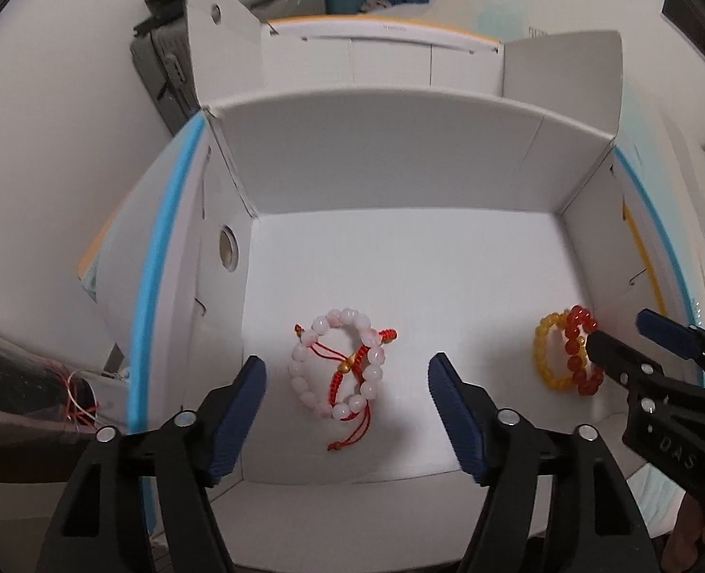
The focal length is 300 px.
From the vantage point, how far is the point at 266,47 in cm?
27.9

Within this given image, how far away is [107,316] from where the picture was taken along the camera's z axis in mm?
264

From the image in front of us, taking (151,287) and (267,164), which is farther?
(267,164)

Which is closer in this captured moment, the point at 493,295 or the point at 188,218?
the point at 188,218

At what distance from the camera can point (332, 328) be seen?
21.6 centimetres

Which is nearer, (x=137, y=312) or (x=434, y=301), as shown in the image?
(x=137, y=312)

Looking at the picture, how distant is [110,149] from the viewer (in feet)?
1.51

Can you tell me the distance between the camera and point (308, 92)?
15.0cm

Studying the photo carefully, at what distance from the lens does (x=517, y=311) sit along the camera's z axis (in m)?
0.22

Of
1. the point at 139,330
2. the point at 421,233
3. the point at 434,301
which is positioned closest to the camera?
the point at 139,330

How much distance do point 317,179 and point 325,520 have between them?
0.23 metres

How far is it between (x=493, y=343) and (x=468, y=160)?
0.14 metres

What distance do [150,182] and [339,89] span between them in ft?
0.96

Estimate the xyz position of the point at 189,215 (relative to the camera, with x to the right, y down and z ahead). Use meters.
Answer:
(-0.085, -0.038, 0.135)

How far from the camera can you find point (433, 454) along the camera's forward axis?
0.591ft

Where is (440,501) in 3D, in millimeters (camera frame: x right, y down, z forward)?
(49, 116, 125)

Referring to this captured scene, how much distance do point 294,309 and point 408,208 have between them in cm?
13.4

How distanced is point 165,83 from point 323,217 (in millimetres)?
534

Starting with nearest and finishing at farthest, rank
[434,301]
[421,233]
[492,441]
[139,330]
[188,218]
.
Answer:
[492,441]
[139,330]
[188,218]
[434,301]
[421,233]

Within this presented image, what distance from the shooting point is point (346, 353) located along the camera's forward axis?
20.8cm

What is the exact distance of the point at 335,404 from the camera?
191 millimetres

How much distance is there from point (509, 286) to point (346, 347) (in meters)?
0.15

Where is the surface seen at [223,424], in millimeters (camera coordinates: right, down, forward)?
(-36, 39, 71)
